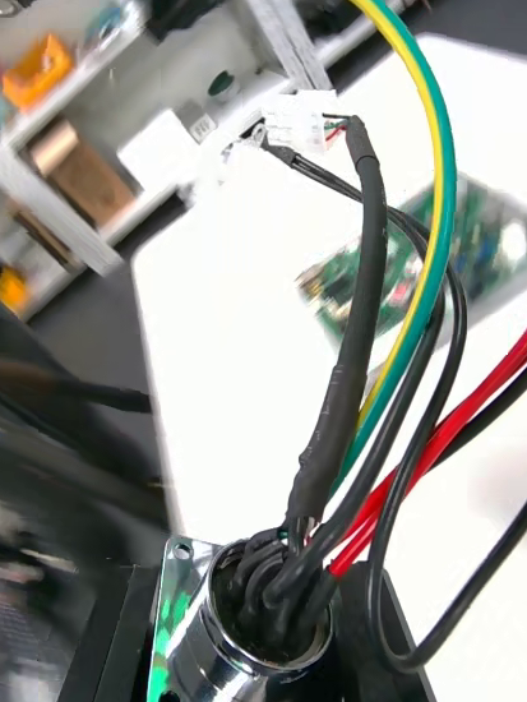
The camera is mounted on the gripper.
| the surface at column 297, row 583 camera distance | 3.5 inches. |
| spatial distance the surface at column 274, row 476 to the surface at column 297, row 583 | 19.2 inches. |
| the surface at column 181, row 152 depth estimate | 100.7 inches. |
